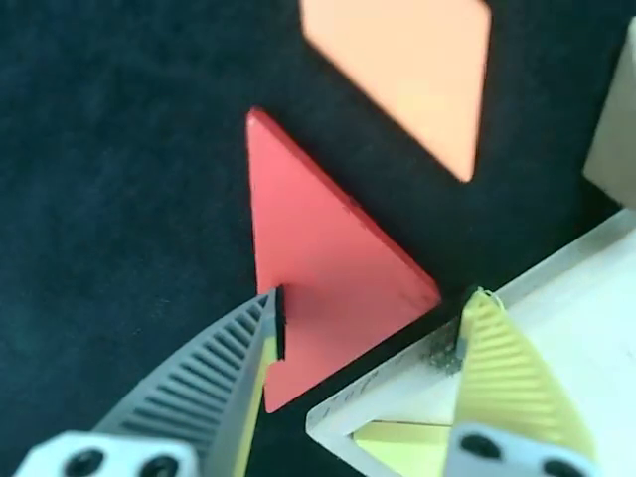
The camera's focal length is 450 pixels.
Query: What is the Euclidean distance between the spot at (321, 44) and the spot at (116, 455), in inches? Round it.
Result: 3 inches.
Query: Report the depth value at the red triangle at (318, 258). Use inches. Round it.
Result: 5 inches.
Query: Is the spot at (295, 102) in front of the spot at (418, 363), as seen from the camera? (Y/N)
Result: Y.
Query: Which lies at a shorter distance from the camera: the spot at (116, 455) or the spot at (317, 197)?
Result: The spot at (116, 455).
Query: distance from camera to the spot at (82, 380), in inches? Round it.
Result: 6 inches.
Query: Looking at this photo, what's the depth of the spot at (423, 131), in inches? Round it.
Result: 4 inches.
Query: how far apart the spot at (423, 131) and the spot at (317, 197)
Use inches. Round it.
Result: 1 inch.
